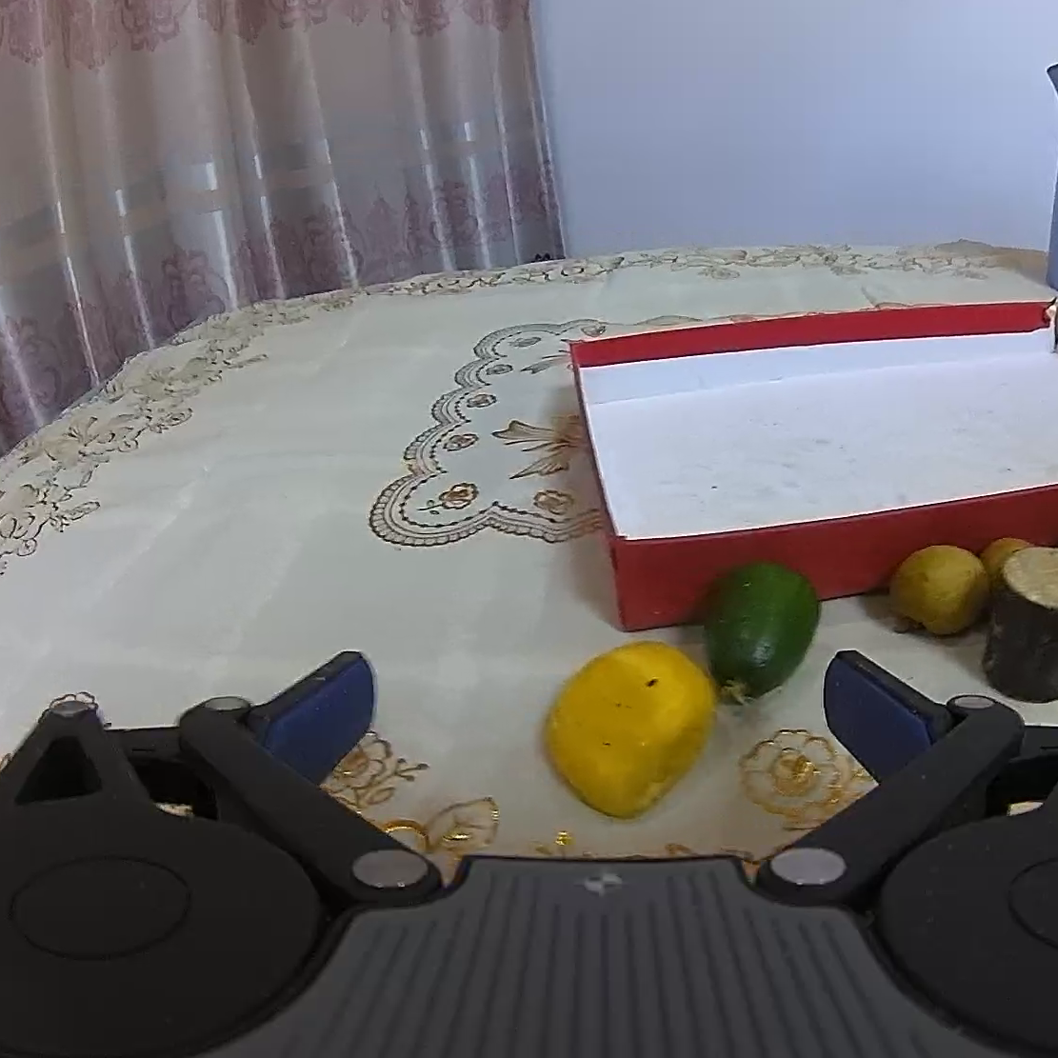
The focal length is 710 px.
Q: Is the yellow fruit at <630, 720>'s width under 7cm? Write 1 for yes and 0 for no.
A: 1
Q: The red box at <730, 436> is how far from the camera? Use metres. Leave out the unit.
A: 0.325
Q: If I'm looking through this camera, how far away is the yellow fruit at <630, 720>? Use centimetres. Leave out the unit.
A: 16.2
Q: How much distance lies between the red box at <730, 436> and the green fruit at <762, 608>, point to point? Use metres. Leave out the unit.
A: 0.149
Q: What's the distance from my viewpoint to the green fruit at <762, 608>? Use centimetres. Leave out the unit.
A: 18.8
